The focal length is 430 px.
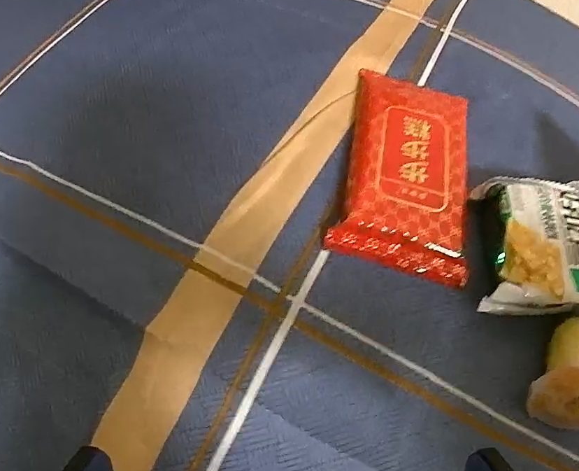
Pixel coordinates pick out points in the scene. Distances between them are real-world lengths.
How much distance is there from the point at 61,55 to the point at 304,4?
0.533 ft

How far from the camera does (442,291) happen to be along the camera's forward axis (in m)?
0.168

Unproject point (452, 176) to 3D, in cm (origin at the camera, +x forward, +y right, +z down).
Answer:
(18.6, 7.3, -2.9)

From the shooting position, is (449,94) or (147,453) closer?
(147,453)

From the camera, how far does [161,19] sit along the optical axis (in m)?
0.255

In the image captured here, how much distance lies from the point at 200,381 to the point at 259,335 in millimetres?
28

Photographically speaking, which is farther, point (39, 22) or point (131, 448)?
point (39, 22)

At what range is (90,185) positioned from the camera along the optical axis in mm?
187

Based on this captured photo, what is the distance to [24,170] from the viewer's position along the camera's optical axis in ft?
0.633

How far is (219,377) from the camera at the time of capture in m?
0.148

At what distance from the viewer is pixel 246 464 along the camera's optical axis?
0.133 m

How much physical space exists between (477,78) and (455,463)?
0.712 ft

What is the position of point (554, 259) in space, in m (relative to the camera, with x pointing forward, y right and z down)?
(0.152, 0.108, 0.004)

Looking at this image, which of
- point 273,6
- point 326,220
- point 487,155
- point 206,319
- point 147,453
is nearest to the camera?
point 147,453

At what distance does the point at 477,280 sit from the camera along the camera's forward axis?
171 millimetres

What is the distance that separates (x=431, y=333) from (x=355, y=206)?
5.9 centimetres

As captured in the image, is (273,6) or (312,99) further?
(273,6)

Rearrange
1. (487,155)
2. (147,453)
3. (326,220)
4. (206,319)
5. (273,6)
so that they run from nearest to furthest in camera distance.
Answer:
(147,453) → (206,319) → (326,220) → (487,155) → (273,6)

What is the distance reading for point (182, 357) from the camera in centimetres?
15.0

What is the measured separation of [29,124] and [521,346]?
10.80 inches

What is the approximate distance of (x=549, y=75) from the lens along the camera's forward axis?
251 mm

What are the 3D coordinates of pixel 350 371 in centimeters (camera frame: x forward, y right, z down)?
(15.1, 2.3, 4.9)

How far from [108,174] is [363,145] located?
0.388 feet
